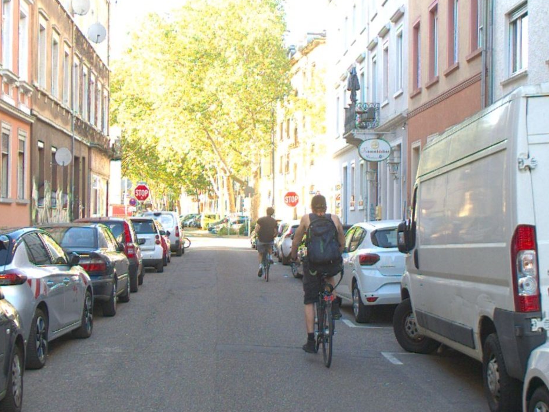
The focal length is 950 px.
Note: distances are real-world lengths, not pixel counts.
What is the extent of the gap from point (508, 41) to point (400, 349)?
1018cm

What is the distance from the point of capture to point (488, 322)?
8.15m

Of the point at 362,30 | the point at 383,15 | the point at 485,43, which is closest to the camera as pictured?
the point at 485,43

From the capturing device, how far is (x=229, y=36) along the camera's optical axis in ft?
245

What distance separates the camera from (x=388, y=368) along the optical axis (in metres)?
10.3

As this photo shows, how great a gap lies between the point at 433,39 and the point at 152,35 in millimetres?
50432

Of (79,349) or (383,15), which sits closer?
(79,349)

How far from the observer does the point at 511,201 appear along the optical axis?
709 centimetres

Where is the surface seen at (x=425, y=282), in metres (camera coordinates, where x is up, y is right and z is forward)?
(-0.82, 1.68, 10.67)

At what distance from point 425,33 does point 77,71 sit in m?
17.3

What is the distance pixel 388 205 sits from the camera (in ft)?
114

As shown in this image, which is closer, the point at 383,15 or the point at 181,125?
the point at 383,15

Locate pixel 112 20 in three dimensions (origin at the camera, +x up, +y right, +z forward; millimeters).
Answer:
(9405, -8640, 50498)

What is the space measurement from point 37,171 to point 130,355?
68.4 feet

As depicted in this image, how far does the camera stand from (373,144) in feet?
106

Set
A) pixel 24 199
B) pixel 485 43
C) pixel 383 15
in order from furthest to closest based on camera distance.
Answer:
1. pixel 383 15
2. pixel 24 199
3. pixel 485 43

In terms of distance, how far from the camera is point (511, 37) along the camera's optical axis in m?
20.1

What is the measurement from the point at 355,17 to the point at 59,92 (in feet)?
49.3

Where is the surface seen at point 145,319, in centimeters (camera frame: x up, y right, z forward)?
(-166, -198, 1448)

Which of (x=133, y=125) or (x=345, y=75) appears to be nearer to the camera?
(x=345, y=75)

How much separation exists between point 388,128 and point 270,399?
2623 cm

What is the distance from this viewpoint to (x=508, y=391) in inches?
296

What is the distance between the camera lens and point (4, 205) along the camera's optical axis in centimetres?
2585
